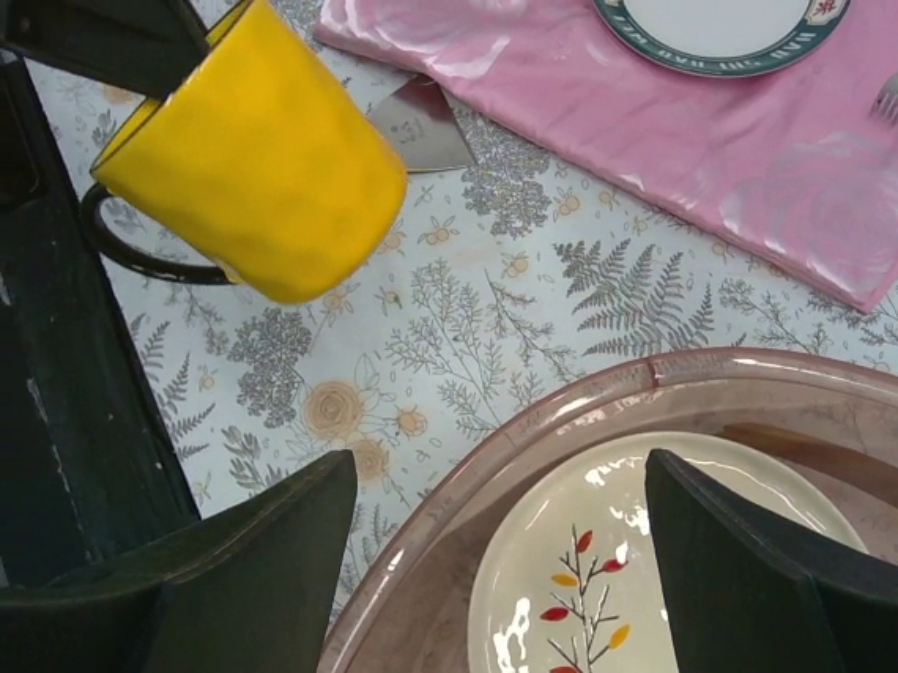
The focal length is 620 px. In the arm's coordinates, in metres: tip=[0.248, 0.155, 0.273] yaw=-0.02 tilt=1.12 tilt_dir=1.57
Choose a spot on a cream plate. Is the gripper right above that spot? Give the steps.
Cream plate: pixel (572, 669)
Where the gripper would land: (513, 507)
Error right in the image ~ 0.030 m
Error up in the image ~ -0.079 m
Image right, in the arm's axes = (cos(yaw), sin(yaw)) = (cos(-0.02), sin(-0.02)) = (1.000, -0.020)
Image up, in the arm's axes = (-sin(yaw), cos(yaw)) = (0.020, 1.000)
Move = error right * image right + error up * image up = 0.030 * (1.000, -0.020) + (-0.079) * (0.020, 1.000) = (0.028, -0.080) m
New position = tip + move = (0.248, 0.155) + (0.028, -0.080) = (0.276, 0.075) m
Length of the move = sqrt(0.028**2 + (-0.080)**2) = 0.085 m
Lined up (within 0.02 m)? 0.085 >= 0.02, so no
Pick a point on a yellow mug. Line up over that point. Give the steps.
Yellow mug: pixel (260, 164)
Where the gripper would land: (513, 507)
Error right in the image ~ -0.082 m
Error up in the image ~ 0.103 m
Image right, in the arm's axes = (cos(yaw), sin(yaw)) = (cos(-0.02), sin(-0.02)) = (1.000, -0.020)
Image up, in the arm's axes = (-sin(yaw), cos(yaw)) = (0.020, 1.000)
Move = error right * image right + error up * image up = -0.082 * (1.000, -0.020) + 0.103 * (0.020, 1.000) = (-0.080, 0.105) m
New position = tip + move = (0.248, 0.155) + (-0.080, 0.105) = (0.168, 0.260) m
Length of the move = sqrt((-0.080)**2 + 0.105**2) = 0.132 m
Already lined up (within 0.02 m)? 0.132 >= 0.02, so no
